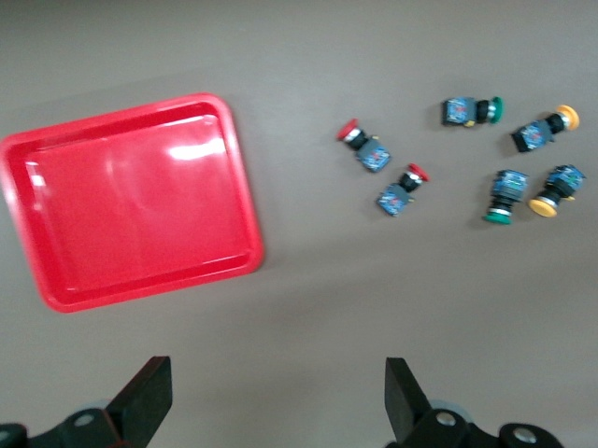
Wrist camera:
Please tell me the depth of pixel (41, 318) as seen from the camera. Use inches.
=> That's 22.1 in.
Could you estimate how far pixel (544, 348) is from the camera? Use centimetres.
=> Estimated at 59.5 cm.
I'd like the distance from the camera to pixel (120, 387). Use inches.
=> That's 22.9 in.
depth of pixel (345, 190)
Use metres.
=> Looks like 0.550 m.
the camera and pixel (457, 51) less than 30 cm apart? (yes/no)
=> no
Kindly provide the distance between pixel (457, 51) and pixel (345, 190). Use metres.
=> roughly 0.261 m
